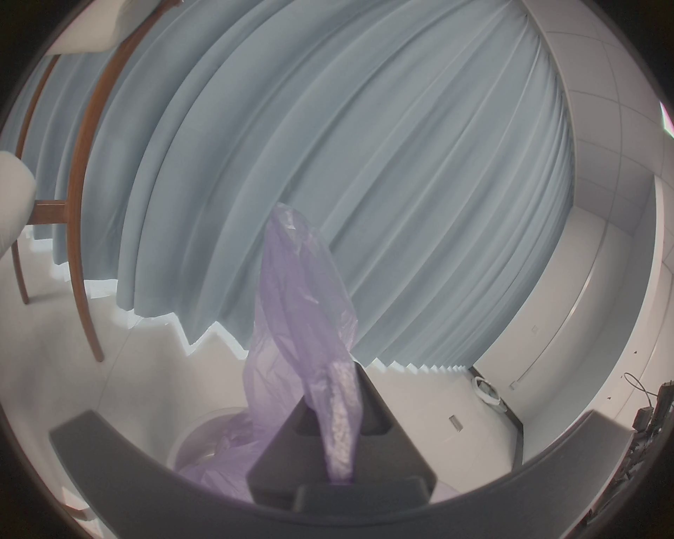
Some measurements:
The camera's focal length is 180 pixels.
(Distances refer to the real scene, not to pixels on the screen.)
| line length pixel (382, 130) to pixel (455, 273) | 693 millimeters |
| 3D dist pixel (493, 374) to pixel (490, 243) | 1869 millimeters |
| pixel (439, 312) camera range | 844 millimeters |
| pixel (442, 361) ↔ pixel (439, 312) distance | 716 millimeters |
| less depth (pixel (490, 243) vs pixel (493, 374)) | pixel (490, 243) |
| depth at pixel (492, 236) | 724 millimeters |
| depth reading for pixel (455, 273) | 759 millimeters |
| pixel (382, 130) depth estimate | 346 millimeters |
